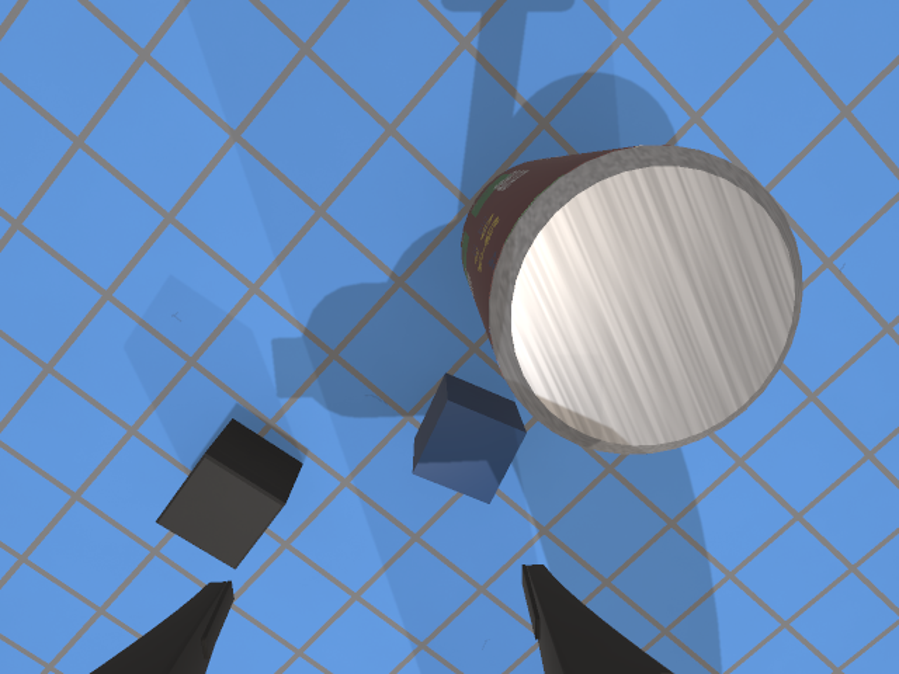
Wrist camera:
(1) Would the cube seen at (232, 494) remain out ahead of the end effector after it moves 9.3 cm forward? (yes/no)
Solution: No
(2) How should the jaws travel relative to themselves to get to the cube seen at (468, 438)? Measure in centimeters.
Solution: Right by 2.9 cm, up by 0.8 cm, forward by 6.9 cm
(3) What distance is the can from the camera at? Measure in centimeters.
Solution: 12.4 cm
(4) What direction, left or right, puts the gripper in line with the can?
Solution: Right
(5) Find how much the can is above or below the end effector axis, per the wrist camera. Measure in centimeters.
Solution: Up by 8.1 cm
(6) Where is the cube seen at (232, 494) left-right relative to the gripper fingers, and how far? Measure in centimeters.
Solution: Left by 5.8 cm
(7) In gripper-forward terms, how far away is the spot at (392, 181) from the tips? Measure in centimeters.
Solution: 10.4 cm
